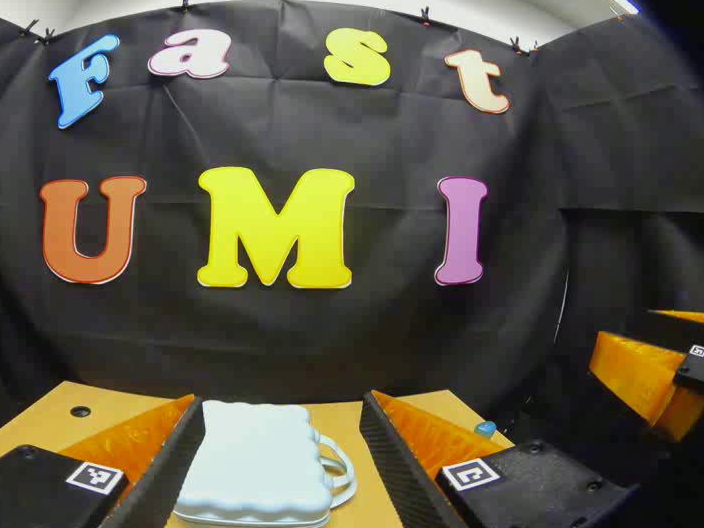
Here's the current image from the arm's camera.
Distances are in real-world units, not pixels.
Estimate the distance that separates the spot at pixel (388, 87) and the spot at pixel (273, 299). Around 66.2 cm
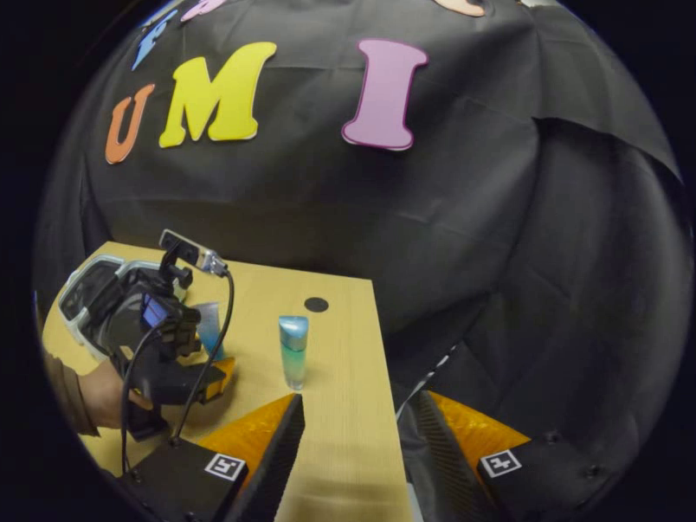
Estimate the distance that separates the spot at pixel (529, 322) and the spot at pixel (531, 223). Around 30.9 cm
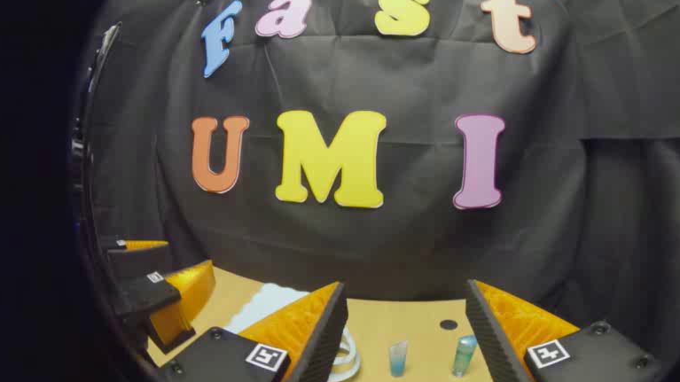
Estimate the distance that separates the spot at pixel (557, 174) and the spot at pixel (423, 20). Around 72.6 cm
